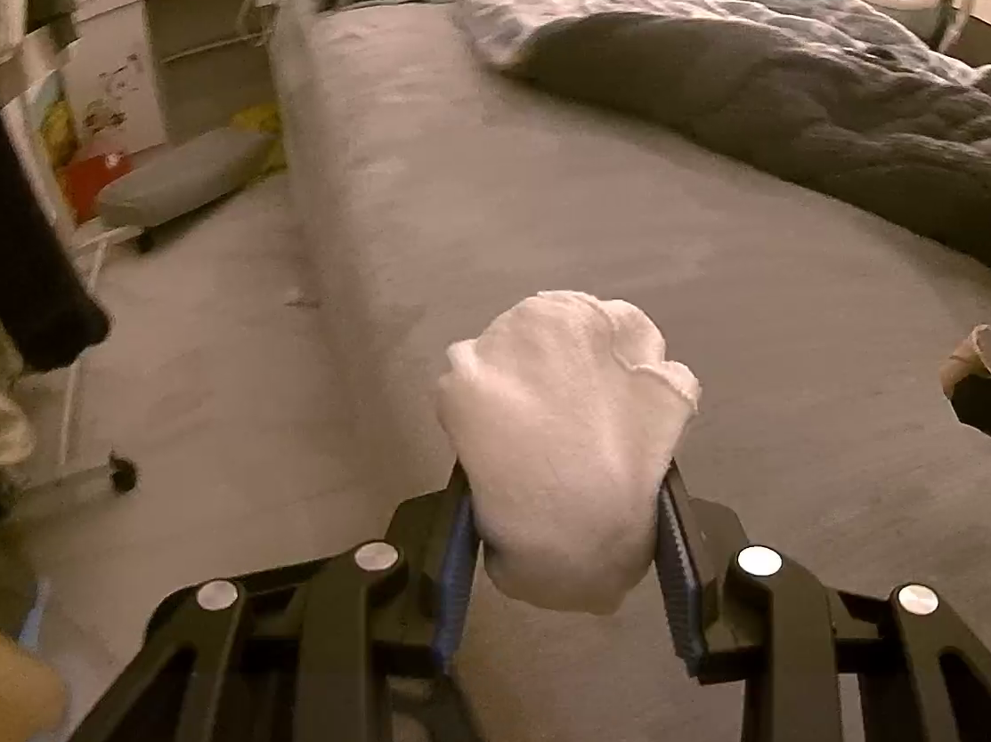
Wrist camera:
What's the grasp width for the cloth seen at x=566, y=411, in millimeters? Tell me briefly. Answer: Around 48 mm, I'd say.
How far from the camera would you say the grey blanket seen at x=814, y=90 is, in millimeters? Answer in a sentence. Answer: I'd say 431 mm.
